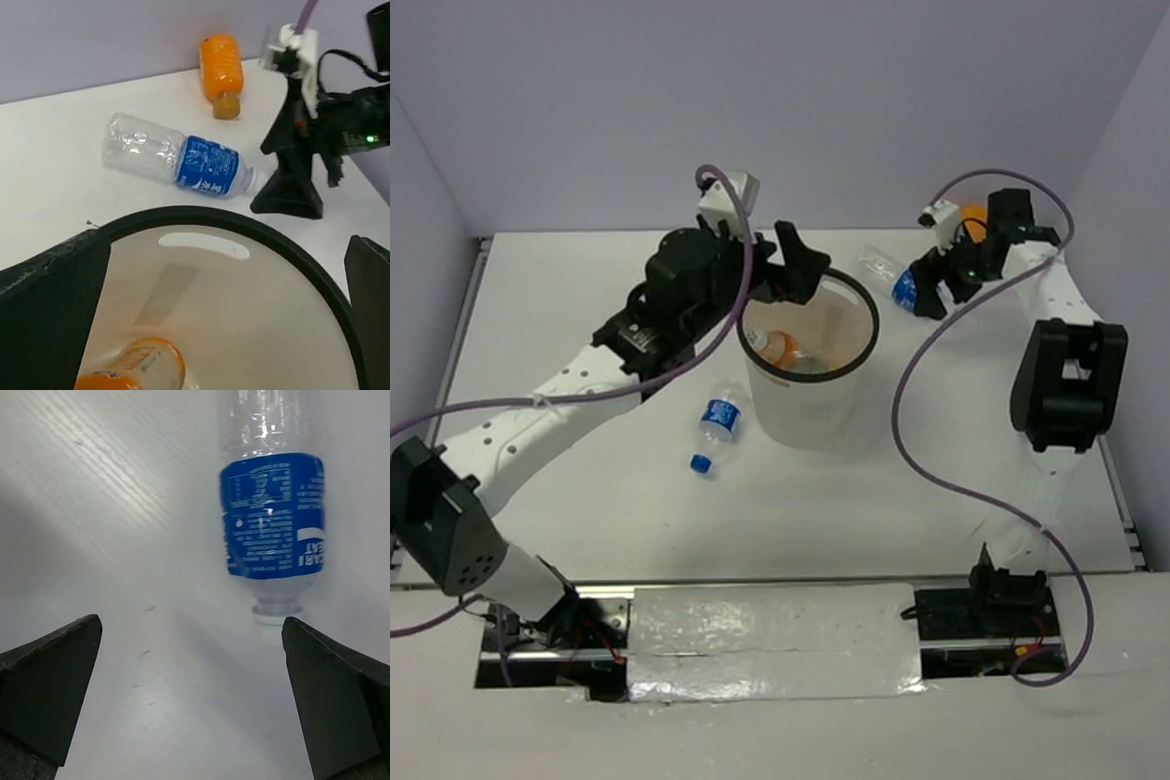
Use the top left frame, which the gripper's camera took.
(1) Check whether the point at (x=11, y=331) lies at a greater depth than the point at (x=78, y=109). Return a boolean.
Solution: false
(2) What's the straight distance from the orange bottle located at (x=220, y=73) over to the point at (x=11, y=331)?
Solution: Straight line: 59.1 centimetres.
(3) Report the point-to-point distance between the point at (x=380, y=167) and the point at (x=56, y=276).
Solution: 69.9 centimetres or so.
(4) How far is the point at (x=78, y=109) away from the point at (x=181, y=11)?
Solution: roughly 19.1 centimetres
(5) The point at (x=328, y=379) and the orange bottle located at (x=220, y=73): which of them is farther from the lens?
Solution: I'd go with the orange bottle located at (x=220, y=73).
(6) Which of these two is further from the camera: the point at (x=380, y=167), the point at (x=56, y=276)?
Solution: The point at (x=380, y=167) is the more distant one.
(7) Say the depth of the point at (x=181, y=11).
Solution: Looks like 59.9 centimetres.
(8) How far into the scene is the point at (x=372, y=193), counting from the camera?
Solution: I'd estimate 68.4 centimetres.
